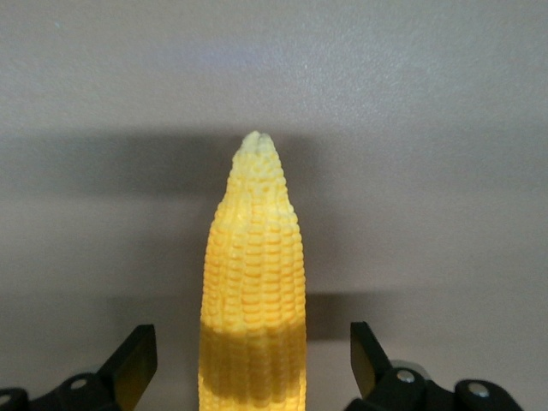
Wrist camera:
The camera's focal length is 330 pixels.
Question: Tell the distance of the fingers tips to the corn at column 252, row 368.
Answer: 0.039 m.

